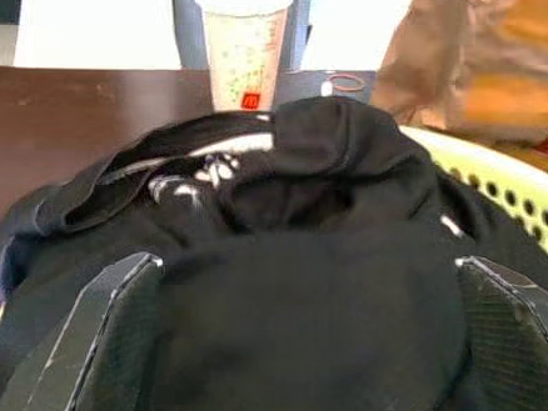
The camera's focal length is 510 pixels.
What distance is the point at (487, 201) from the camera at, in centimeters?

I'd say 18.8 centimeters.

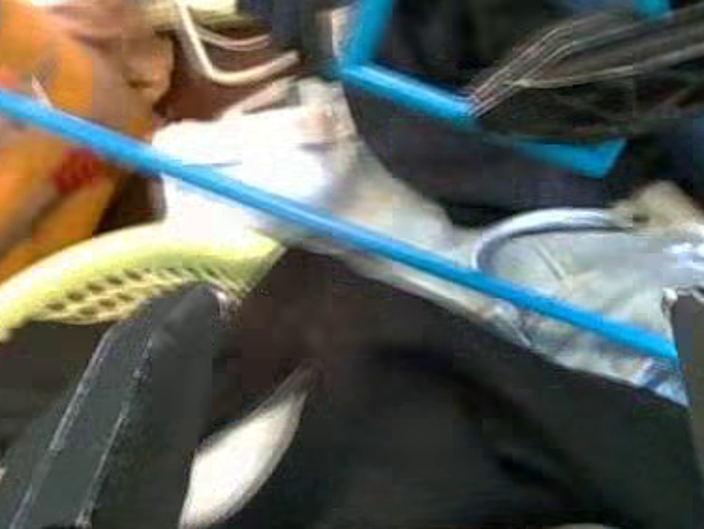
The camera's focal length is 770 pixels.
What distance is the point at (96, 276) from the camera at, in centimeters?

I'd say 36.7 centimeters.

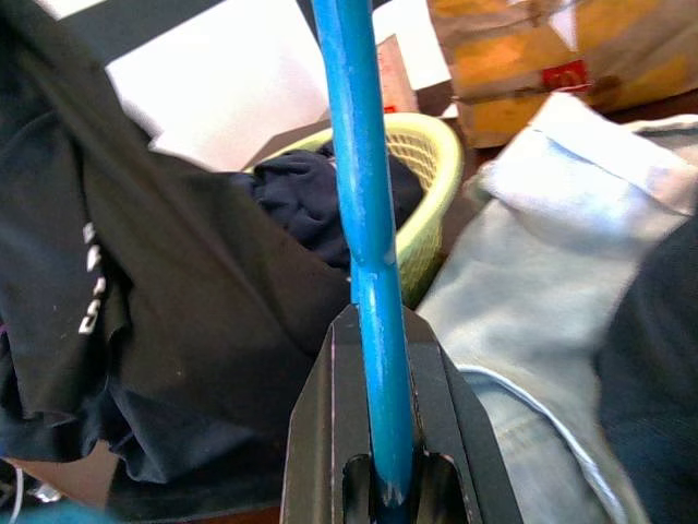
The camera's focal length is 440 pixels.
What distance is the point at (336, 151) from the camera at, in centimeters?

I'd say 6.0 centimeters.

